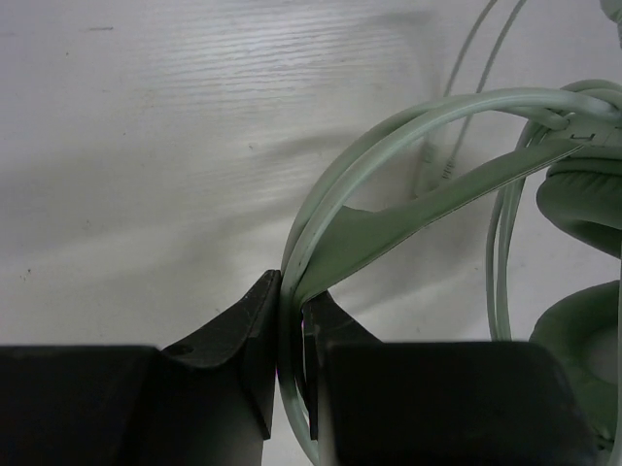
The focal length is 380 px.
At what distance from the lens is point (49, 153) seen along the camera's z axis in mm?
161

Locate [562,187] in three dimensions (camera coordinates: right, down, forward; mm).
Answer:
(89, -18, 135)

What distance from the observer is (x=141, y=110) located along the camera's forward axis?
6.67 inches

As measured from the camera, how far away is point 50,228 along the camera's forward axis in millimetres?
169

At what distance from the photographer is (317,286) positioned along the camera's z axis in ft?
0.361

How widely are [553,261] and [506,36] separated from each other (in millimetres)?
177

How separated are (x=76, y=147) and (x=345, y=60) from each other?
0.444 ft

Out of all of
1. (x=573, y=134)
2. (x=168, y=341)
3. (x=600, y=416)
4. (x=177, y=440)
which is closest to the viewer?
(x=177, y=440)

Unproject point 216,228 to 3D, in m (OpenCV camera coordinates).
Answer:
(-0.050, -0.005, 0.197)

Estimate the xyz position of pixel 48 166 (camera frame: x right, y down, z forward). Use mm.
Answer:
(-115, -31, 163)

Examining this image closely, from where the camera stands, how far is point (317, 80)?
195 mm

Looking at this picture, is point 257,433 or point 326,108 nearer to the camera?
point 257,433

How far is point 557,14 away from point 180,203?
10.14 inches

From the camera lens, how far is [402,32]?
0.669 feet

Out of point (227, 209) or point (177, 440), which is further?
point (227, 209)

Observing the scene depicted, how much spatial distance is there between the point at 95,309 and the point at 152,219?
53 mm

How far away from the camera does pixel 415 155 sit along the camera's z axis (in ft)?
0.753

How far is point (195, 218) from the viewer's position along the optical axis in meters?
0.192

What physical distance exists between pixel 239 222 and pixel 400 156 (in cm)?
10.3

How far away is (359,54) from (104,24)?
0.390 feet

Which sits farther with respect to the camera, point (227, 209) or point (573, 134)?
point (227, 209)

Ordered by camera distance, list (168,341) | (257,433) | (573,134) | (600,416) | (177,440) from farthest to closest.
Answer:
(168,341), (600,416), (573,134), (257,433), (177,440)

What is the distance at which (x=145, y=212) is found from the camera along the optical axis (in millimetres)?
182
